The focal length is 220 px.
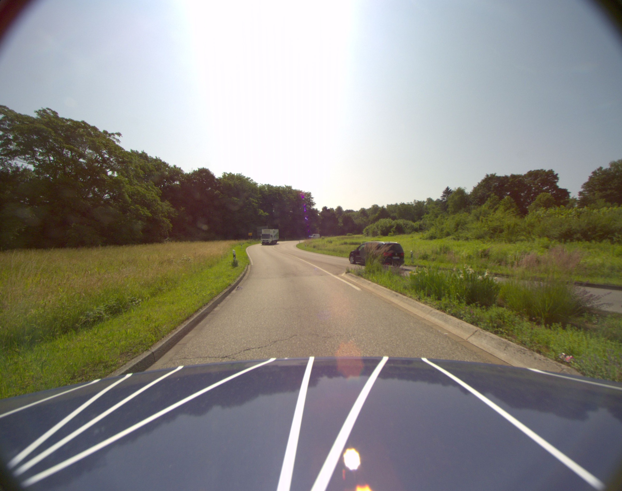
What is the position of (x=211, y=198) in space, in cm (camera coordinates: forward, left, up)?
(6354, 2942, 1444)

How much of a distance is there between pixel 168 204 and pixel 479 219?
204 feet

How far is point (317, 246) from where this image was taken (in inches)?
1427

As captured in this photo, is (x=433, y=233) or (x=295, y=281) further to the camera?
(x=433, y=233)

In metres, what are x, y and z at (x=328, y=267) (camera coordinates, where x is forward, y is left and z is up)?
(14.13, -1.04, -1.27)

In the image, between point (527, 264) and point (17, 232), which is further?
point (17, 232)

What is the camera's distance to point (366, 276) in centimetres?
884

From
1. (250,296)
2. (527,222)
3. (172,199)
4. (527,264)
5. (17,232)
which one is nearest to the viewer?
(527,264)

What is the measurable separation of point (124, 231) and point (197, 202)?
31250 millimetres

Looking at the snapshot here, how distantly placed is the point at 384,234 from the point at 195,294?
46247 millimetres

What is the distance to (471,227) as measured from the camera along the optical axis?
28123mm

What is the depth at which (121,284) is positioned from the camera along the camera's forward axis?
5492 mm

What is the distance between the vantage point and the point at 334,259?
2095 centimetres

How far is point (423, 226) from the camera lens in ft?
207

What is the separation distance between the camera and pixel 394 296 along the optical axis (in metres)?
6.09

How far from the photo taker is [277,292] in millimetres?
7471

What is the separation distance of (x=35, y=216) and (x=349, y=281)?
3919 centimetres

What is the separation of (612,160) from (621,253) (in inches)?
3443

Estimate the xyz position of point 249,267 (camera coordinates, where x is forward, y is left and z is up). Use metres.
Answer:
(14.61, 4.19, -1.32)

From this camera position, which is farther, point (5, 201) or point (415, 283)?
point (5, 201)

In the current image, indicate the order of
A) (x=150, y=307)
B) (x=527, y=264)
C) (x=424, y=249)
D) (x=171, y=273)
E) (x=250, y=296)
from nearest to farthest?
(x=527, y=264), (x=150, y=307), (x=250, y=296), (x=171, y=273), (x=424, y=249)

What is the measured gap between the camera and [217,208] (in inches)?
2599

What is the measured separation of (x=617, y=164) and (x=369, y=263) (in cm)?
9820
